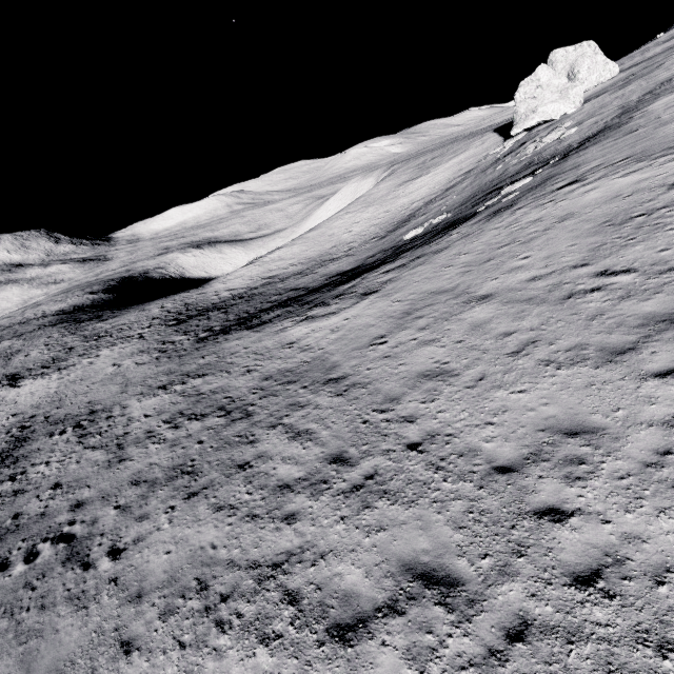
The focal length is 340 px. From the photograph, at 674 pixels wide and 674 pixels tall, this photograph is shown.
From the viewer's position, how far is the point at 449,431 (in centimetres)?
869

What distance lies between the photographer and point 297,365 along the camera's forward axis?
16.1 metres

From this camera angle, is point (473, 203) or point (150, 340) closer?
point (473, 203)

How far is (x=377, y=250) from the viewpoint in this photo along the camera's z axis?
112 ft

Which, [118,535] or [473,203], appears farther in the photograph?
[473,203]

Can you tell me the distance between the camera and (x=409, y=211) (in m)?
44.0

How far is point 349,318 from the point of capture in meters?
18.2

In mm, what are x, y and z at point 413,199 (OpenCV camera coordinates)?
(10804, -19448, 47688)

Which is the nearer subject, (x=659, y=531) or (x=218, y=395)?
(x=659, y=531)

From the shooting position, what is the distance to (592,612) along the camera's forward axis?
4852 millimetres

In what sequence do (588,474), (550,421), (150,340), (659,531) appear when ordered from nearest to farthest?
(659,531) < (588,474) < (550,421) < (150,340)

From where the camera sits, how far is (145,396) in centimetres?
2123

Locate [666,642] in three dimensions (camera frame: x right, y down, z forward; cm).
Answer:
(423, 393, 433)

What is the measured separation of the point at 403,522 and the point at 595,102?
46060 mm

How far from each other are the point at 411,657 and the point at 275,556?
11.9 feet

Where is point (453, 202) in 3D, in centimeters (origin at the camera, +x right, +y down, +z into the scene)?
(1165, -1345, 3375)

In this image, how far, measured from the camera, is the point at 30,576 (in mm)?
10570

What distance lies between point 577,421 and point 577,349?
2.47m

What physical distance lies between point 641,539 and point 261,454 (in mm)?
9550

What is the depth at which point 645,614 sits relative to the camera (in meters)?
4.61

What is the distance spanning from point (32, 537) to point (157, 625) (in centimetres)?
864

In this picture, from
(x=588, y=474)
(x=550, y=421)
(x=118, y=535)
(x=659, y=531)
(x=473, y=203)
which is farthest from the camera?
(x=473, y=203)

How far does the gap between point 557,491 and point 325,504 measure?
5093 millimetres
